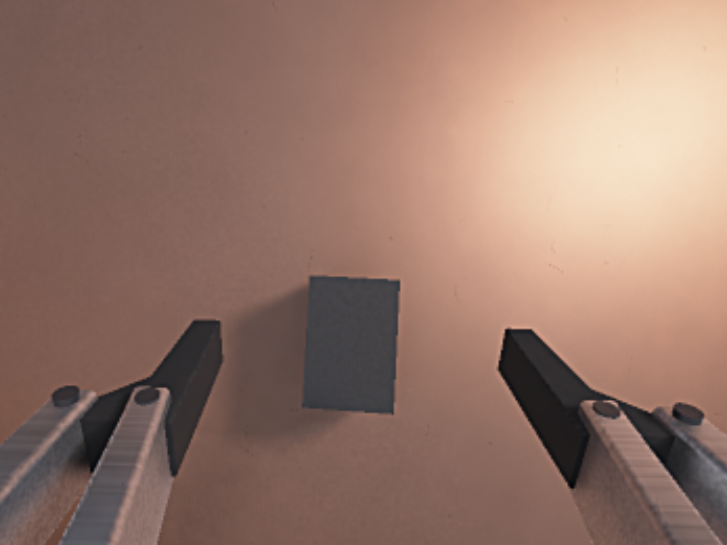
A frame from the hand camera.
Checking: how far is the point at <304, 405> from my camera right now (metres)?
0.180

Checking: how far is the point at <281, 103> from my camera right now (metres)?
0.232

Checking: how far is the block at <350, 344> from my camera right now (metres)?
0.181

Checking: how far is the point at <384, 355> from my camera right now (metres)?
0.181

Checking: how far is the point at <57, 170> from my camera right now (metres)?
0.229

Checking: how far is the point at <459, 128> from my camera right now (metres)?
0.232

